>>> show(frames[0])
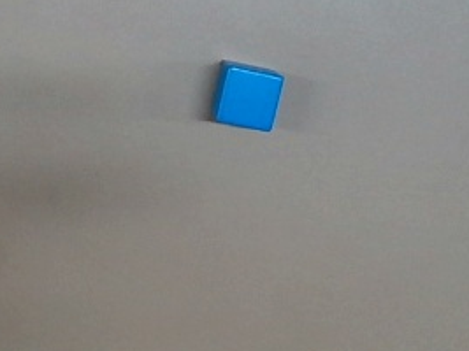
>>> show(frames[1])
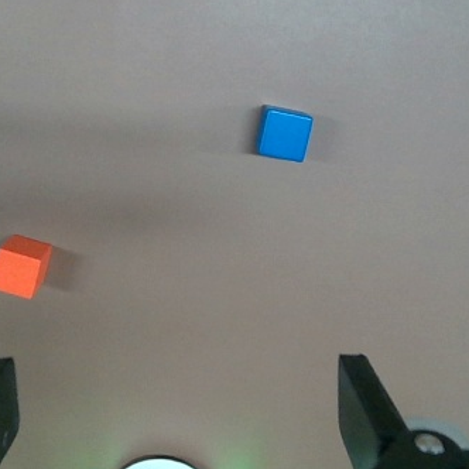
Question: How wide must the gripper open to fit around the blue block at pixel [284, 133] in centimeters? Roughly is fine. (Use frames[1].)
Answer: About 6 cm

